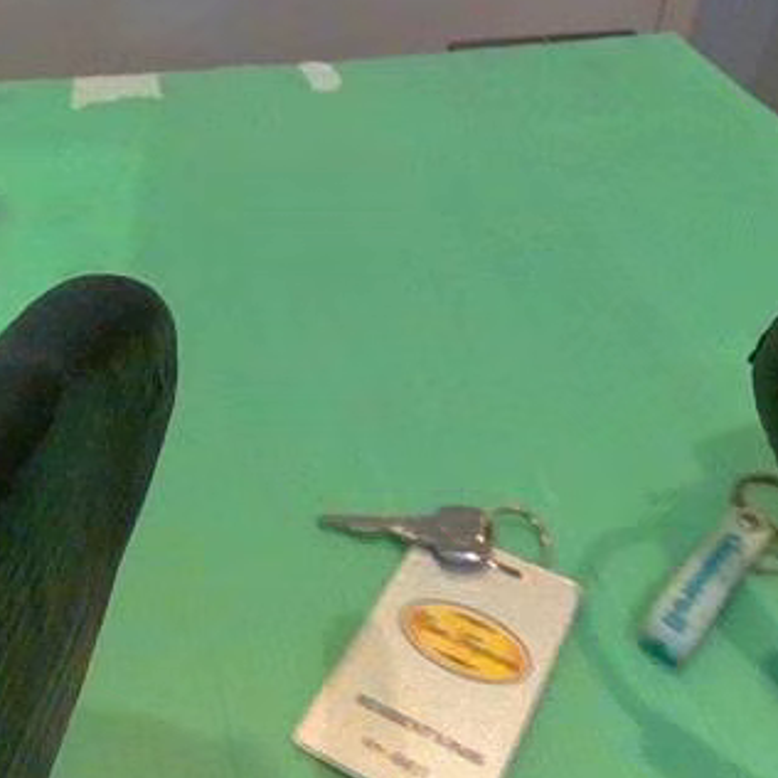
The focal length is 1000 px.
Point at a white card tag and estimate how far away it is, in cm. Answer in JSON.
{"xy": [427, 705], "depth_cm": 26.1}
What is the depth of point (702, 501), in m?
0.328
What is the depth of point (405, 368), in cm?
36.8
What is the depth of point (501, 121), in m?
0.528
